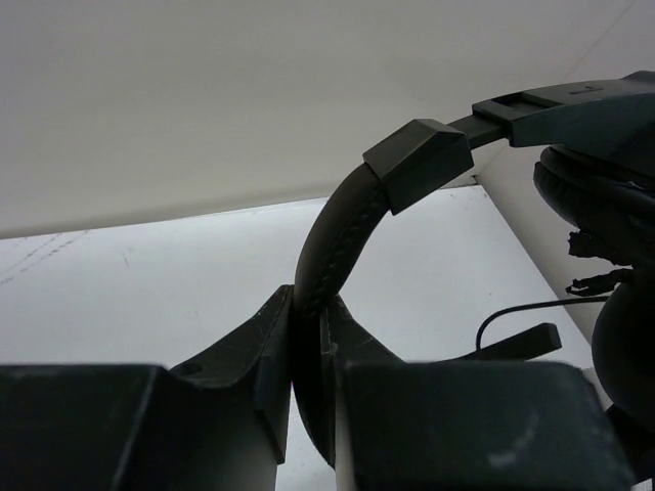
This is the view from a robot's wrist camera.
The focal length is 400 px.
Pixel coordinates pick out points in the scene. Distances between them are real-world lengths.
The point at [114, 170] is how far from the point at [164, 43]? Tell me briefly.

About 20.2 centimetres apart.

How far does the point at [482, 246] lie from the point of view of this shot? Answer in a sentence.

That's 86.6 centimetres.

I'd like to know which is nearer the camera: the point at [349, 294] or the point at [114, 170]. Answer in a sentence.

The point at [114, 170] is in front.

